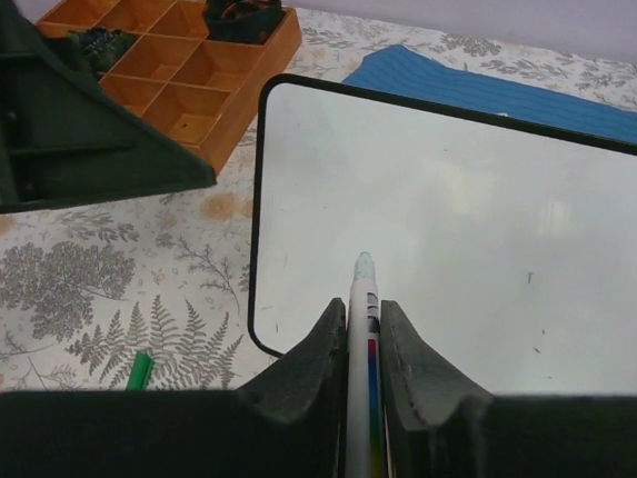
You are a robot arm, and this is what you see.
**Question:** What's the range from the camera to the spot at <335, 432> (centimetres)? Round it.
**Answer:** Approximately 9 centimetres.

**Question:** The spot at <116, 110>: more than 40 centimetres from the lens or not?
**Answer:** no

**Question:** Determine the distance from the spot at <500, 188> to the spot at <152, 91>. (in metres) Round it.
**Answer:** That's roughly 0.47 metres.

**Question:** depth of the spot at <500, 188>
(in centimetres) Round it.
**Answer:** Depth: 26 centimetres.

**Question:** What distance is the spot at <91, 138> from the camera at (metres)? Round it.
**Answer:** Roughly 0.22 metres from the viewpoint.

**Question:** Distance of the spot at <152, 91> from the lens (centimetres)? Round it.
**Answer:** Looks like 59 centimetres.

